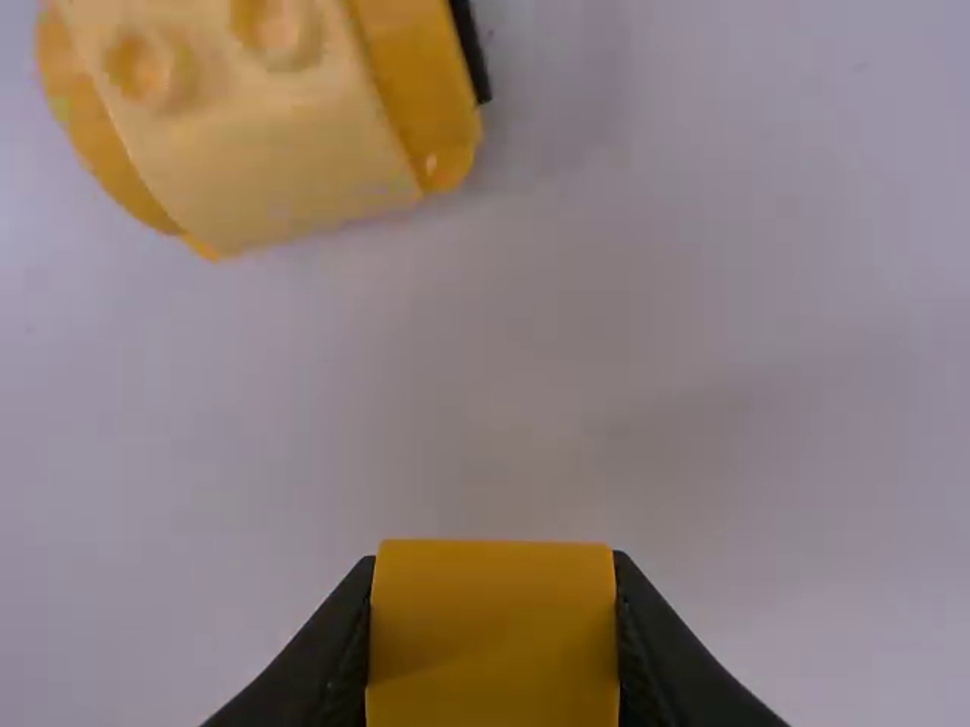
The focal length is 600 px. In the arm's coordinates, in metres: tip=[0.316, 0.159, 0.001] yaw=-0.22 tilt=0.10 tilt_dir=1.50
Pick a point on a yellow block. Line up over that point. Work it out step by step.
Yellow block: at (491, 635)
Going straight down, the gripper lands at: (491, 588)
Error right in the picture ≈ 0.000 m
Error up in the picture ≈ 0.007 m, ignoring height (the point only appears below the landing spot because of the viewpoint)
Picture right, in the arm's axes = (cos(yaw), sin(yaw)) = (cos(-0.22), sin(-0.22)) = (0.976, -0.218)
Picture up, in the arm's axes = (-sin(yaw), cos(yaw)) = (0.218, 0.976)
Move = error right × picture right + error up × picture up = 0.000 × (0.976, -0.218) + 0.007 × (0.218, 0.976) = (0.002, 0.007) m
Goal = tip + move = (0.316, 0.159) + (0.002, 0.007) = (0.318, 0.166) m
Length of the move = √(0.002² + 0.007²) = 0.007 m
Lined up before the move (within 0.02 m)? 0.007 < 0.02, so yes
